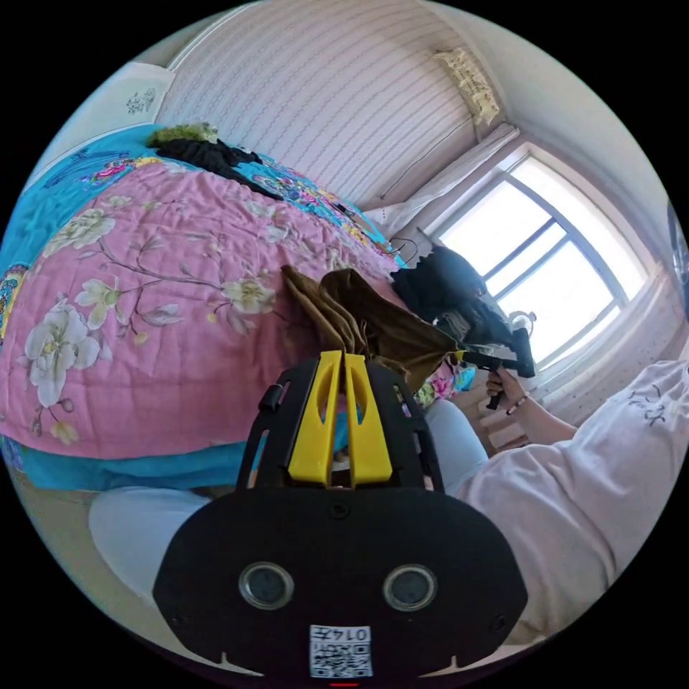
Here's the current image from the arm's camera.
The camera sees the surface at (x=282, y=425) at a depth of seven centimetres.
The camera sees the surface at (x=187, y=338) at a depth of twenty-two centimetres.
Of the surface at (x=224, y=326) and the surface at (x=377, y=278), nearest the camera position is the surface at (x=224, y=326).
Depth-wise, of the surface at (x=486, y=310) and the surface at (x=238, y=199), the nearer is the surface at (x=238, y=199).
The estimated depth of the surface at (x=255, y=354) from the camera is twenty-nine centimetres.
